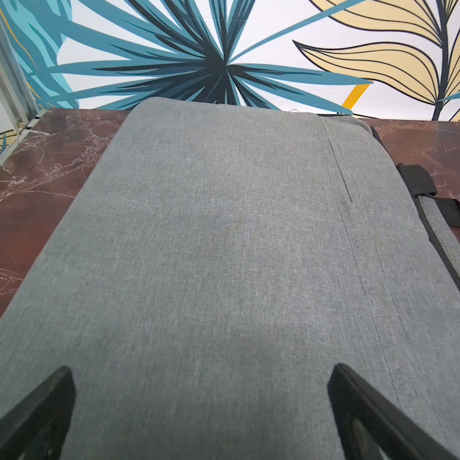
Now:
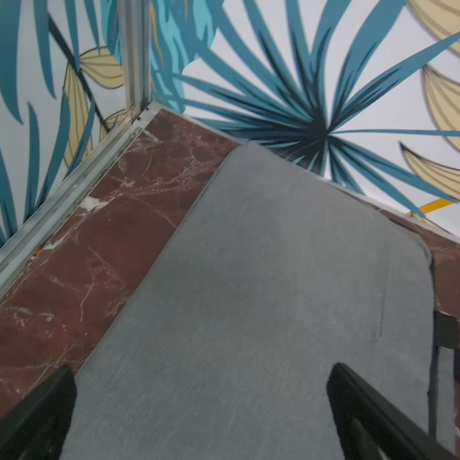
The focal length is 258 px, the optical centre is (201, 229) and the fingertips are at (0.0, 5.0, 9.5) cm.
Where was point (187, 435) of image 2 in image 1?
[132, 416]
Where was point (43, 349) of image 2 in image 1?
out of view
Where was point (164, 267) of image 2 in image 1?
[65, 229]
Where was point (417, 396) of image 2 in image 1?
[421, 245]
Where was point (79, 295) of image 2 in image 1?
out of view
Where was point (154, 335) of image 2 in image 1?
[64, 309]
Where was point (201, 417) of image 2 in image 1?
[150, 381]
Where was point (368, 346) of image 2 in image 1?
[343, 216]
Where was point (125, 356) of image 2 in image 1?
[17, 350]
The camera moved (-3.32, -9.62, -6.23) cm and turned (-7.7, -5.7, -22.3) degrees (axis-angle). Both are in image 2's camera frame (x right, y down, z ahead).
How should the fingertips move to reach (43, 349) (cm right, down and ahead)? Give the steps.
Match in image 1: out of view, so can't triangulate
Depth by eye ≈ 23.8 cm
Right of the camera ≈ -14.6 cm
Down from the camera ≈ 10.4 cm
From the fingertips = (right, down, depth) − fingertips = (-14.6, 10.4, 23.8) − (0.0, 5.0, 9.5) = (-14.6, 5.4, 14.3) cm
Between the fingers? no
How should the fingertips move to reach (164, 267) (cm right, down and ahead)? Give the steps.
Match in image 1: (65, 229)
Lens distortion: small
Without the rotation = (65, 229) rotated by (7.7, 5.7, 22.3) degrees = (110, 150)
Shift in y = 150 − 267 = -117 px
Pixels from centre = 150 − 229 = -79 px
Depth = (focal length × move down − pixels from centre × move ahead) / shift = (258 × (-9.62) − (-79) × (-6.23)) / (-117) = (-2481.96 − 492.17) / (-117) = -2974.13 / (-117) = 25.4 cm
Right of the camera ≈ -3.7 cm
Down from the camera ≈ 3.6 cm
From the fingertips = (right, down, depth) − fingertips = (-3.7, 3.6, 25.4) − (0.0, 5.0, 9.5) = (-3.7, -1.4, 15.9) cm
Between the fingers? no
